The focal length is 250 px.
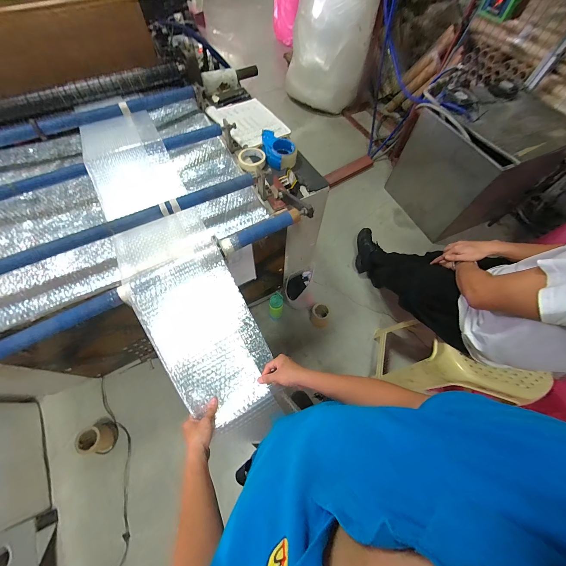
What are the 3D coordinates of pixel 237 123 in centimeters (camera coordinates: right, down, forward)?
(-17.8, -63.1, 97.0)

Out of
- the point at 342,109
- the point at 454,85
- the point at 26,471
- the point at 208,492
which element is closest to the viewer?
the point at 208,492

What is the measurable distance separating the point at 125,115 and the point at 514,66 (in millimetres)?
2352

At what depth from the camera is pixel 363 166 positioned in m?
2.252

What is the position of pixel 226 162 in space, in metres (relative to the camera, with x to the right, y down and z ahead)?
(-0.199, -0.425, 0.863)

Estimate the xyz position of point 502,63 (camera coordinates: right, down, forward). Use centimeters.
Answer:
(148.6, -148.6, 166.5)

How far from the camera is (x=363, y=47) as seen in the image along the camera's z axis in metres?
1.875

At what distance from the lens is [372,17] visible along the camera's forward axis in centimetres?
173.5

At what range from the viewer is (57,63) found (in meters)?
0.920

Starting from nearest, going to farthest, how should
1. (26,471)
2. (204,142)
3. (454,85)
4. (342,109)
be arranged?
(204,142) → (26,471) → (454,85) → (342,109)

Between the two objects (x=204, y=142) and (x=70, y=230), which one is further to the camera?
(x=204, y=142)

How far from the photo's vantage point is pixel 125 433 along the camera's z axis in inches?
45.50

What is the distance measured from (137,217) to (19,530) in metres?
1.222

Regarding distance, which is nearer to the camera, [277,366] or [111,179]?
[277,366]

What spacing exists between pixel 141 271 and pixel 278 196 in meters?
0.456

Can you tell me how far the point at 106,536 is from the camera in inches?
38.64

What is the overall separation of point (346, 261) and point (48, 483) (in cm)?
184.2

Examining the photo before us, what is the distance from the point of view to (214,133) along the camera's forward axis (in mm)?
829

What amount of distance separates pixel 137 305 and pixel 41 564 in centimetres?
116.9

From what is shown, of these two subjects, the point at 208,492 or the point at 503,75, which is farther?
the point at 503,75

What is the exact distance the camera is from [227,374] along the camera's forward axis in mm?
581

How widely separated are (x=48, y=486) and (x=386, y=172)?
280.1cm

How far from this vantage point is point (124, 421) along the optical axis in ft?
3.875
